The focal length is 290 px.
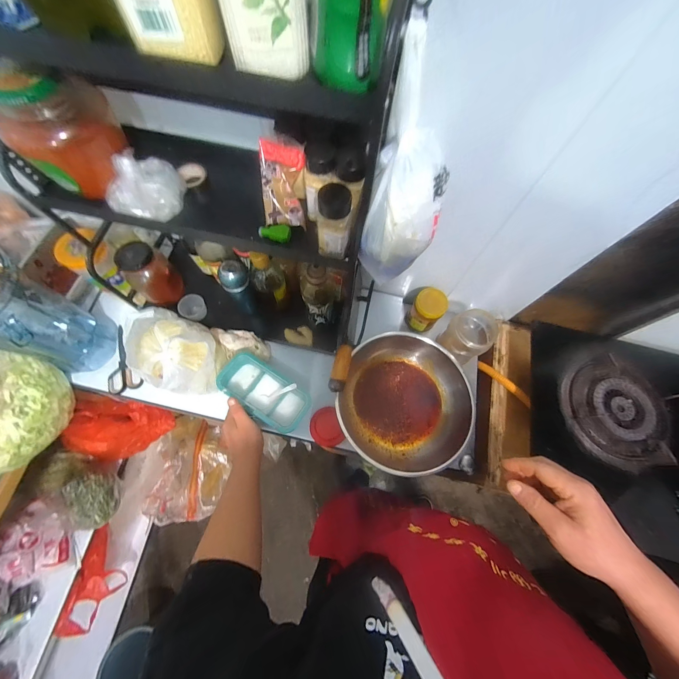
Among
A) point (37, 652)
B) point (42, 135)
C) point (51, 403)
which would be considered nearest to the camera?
point (42, 135)

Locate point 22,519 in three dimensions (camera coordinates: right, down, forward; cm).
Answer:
(-79.9, 45.4, 72.5)

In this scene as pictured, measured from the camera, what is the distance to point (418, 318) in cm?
67.6

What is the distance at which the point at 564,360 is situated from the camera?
0.613 m

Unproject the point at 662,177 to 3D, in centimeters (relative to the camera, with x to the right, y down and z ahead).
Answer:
(40.5, -20.3, 36.1)

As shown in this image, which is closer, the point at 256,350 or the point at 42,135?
the point at 42,135

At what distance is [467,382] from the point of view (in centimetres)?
61.4

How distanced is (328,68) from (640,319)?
0.763 m

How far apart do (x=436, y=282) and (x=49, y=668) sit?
172.5cm

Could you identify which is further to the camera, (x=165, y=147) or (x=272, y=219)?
(x=165, y=147)

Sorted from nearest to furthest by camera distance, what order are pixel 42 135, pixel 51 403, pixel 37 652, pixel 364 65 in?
1. pixel 364 65
2. pixel 42 135
3. pixel 51 403
4. pixel 37 652

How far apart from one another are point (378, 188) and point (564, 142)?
25.4 centimetres

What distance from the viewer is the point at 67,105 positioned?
35.4cm

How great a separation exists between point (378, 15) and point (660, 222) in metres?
0.481

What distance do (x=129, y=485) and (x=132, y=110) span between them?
43.47 inches

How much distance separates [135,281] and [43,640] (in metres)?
0.963

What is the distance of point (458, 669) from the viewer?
19.5 centimetres

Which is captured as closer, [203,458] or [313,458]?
[203,458]

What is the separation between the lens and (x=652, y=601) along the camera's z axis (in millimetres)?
261

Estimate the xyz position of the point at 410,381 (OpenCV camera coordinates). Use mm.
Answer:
(166, 97, 673)

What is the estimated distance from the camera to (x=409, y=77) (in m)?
0.257

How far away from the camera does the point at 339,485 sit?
1270 millimetres

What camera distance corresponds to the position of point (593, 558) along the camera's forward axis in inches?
11.13
